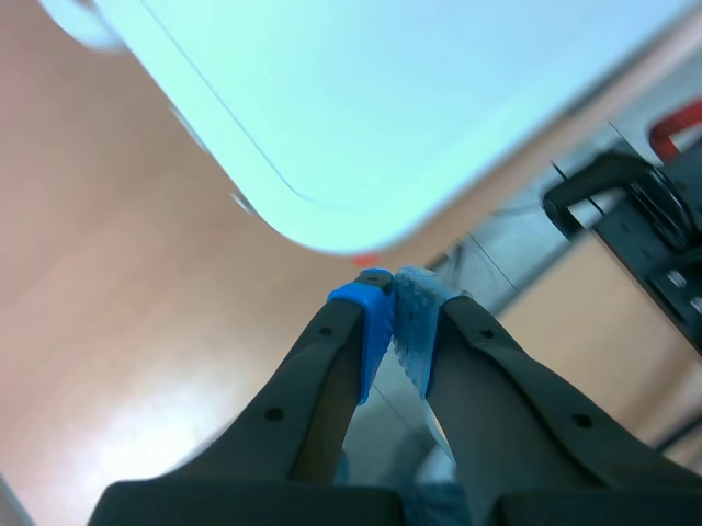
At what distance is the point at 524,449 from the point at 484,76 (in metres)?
0.20

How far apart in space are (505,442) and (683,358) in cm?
42.9

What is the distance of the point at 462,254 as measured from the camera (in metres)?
1.09

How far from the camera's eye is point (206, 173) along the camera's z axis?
466mm

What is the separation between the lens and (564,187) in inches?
19.33

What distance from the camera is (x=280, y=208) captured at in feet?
0.74

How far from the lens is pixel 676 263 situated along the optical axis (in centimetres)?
38.2

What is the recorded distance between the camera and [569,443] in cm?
6.1

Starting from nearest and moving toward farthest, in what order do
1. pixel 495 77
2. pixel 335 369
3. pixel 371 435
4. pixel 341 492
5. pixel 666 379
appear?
1. pixel 341 492
2. pixel 335 369
3. pixel 495 77
4. pixel 666 379
5. pixel 371 435

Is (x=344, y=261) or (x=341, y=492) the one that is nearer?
(x=341, y=492)

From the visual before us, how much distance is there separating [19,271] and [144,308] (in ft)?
0.53

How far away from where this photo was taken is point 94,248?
0.48 metres

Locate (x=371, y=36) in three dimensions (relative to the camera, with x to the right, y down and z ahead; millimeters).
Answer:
(9, -121, 221)

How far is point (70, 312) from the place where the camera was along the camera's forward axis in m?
0.48

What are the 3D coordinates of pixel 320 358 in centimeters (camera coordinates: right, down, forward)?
(-0.6, 1.7, 8.1)

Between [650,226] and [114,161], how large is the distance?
0.55m

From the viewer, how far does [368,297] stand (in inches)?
4.19

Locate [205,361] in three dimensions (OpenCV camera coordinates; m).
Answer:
(-0.161, 0.098, 0.466)

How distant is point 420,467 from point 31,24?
1165 mm

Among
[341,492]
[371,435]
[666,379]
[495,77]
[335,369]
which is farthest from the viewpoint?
[371,435]

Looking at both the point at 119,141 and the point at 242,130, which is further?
the point at 119,141

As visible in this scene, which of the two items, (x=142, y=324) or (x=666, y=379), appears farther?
(x=142, y=324)

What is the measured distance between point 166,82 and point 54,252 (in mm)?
356
